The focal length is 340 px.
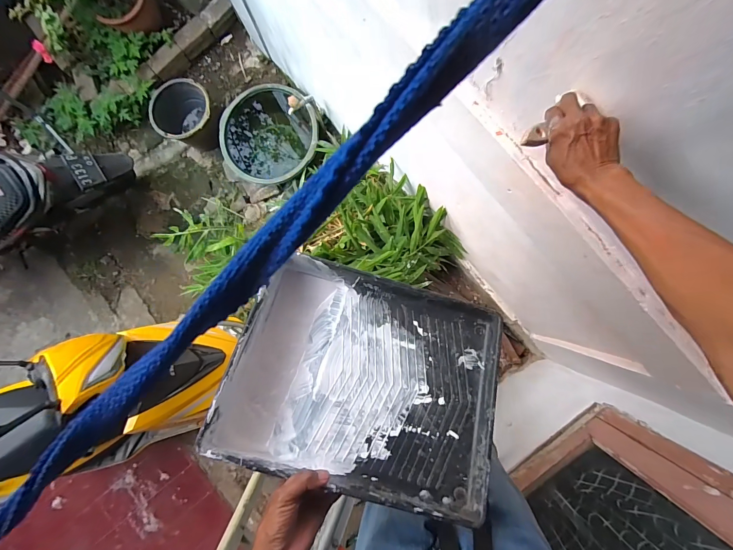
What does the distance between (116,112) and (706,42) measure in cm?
283.6

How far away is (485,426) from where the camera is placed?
0.46 metres

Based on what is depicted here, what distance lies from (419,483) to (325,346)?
0.720 ft

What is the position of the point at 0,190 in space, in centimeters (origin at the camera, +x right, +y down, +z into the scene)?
(-154.9, -35.7, 144.5)

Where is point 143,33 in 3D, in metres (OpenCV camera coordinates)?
(-1.387, -1.501, 2.122)

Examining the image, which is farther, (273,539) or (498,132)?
(498,132)

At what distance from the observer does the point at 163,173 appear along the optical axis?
7.411ft

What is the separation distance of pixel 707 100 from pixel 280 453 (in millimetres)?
645

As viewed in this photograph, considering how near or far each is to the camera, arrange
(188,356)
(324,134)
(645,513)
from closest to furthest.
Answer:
(645,513) < (188,356) < (324,134)

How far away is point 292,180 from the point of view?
2.02 m

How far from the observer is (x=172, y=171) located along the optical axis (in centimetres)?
224.7

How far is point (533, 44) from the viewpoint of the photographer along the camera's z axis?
0.51 meters

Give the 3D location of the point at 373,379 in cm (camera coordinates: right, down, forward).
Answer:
(0.9, 15.1, 49.3)

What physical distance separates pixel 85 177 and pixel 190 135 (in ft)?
2.19

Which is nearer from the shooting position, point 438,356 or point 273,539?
point 273,539

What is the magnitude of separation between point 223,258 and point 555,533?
1.66 meters

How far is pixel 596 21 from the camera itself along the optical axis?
0.41 metres

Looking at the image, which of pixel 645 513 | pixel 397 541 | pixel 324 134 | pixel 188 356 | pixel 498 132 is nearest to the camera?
pixel 397 541

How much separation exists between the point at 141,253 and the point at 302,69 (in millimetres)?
1528

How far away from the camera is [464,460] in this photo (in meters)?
0.45

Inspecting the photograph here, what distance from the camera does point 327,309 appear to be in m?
0.54

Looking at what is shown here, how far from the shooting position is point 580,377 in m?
1.36

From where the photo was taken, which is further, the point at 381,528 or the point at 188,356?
the point at 188,356
